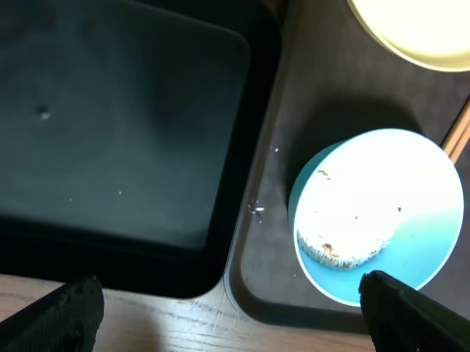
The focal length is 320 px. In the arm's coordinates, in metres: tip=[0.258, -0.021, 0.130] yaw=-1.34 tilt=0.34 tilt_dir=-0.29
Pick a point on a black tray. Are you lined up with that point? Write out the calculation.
Black tray: pixel (91, 101)
Going straight down, the gripper lands at: (194, 192)
Gap right in the image ≈ -0.067 m
Gap up in the image ≈ 0.063 m
Image right, in the arm's axes = (cos(yaw), sin(yaw)) = (cos(-1.34), sin(-1.34)) = (0.229, -0.973)
Image up, in the arm's axes = (-sin(yaw), cos(yaw)) = (0.973, 0.229)
Move = gap right × image right + gap up × image up = -0.067 × (0.229, -0.973) + 0.063 × (0.973, 0.229) = (0.046, 0.080) m
Goal = tip + move = (0.258, -0.021) + (0.046, 0.080) = (0.304, 0.059) m
Length of the move = √(0.046² + 0.080²) = 0.092 m
Lined up (within 0.02 m)? 0.092 ≥ 0.02, so no
